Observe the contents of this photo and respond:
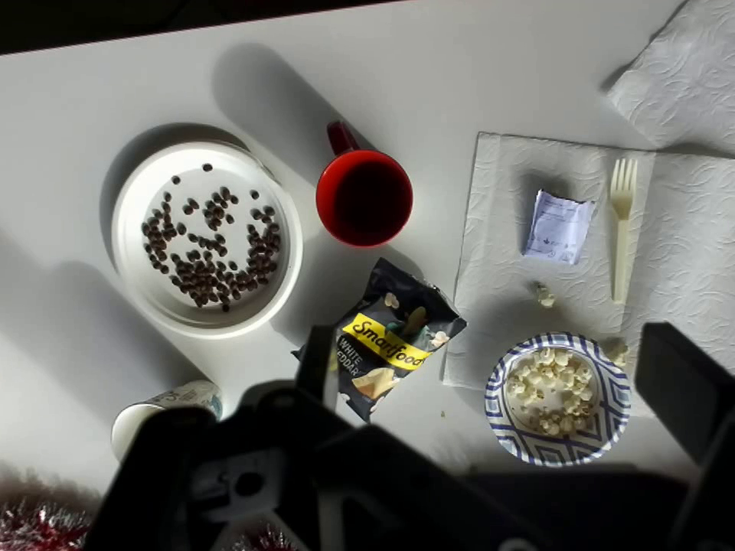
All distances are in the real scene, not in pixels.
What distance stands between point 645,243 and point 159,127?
539 mm

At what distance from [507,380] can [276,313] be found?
0.270m

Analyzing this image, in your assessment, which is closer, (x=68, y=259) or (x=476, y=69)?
(x=476, y=69)

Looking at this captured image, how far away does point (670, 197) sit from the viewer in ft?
1.850

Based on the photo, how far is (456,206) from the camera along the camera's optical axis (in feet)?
1.958

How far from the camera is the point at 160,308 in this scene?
647mm

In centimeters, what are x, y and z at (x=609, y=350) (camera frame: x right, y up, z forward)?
(25.9, -8.0, 59.6)

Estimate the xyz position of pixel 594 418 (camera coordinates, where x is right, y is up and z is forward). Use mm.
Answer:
(244, -154, 597)

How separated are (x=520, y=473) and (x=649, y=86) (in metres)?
0.430

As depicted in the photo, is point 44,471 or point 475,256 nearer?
point 475,256

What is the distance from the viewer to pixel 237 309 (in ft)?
2.120

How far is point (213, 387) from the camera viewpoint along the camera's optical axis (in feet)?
2.166

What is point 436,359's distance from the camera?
0.626m

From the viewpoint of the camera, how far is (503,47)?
56.6 cm

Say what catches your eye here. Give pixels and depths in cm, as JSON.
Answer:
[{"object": "blue-patterned dish", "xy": [612, 399], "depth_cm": 57.9}, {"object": "paper towel", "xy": [724, 252], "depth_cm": 56.4}, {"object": "snack bag", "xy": [391, 345], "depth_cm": 57.9}]

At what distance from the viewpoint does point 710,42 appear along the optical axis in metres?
0.539

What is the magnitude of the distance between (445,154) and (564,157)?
122 millimetres

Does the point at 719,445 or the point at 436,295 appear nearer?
the point at 719,445
